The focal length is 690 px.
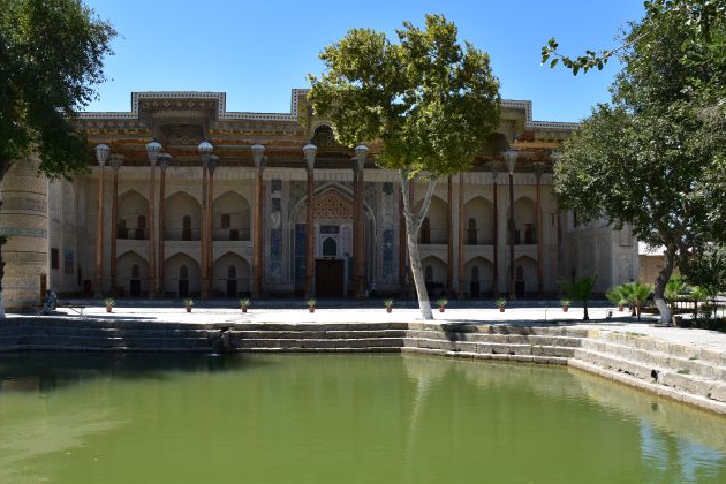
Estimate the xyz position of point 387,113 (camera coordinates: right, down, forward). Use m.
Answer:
(0.53, -2.78, 14.87)

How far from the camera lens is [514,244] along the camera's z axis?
2988cm

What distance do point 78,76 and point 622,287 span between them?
48.0ft

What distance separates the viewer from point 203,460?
565 centimetres

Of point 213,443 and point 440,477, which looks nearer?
point 440,477

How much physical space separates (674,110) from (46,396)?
11.8m

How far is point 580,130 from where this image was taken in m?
17.7

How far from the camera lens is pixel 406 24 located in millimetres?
14823

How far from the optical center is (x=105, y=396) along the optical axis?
332 inches

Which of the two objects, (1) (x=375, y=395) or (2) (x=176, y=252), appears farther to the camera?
(2) (x=176, y=252)

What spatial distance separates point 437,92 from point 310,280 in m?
12.2

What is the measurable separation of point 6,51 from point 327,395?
10748 millimetres

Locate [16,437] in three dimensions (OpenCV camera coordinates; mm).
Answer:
(-3234, 1824, 6353)

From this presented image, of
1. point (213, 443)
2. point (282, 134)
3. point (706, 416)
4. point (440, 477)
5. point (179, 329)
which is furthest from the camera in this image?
point (282, 134)

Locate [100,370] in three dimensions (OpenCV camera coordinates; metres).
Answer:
(-4.14, 2.03, 10.77)

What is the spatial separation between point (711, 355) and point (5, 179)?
17236mm

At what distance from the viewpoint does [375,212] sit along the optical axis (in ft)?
95.2

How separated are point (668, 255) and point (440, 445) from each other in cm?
1040

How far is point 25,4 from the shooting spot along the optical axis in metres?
14.9

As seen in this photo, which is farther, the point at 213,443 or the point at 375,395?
the point at 375,395

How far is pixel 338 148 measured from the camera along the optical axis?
92.1ft

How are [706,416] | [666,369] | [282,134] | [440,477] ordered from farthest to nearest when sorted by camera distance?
[282,134], [666,369], [706,416], [440,477]

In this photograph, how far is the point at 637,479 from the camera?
525cm
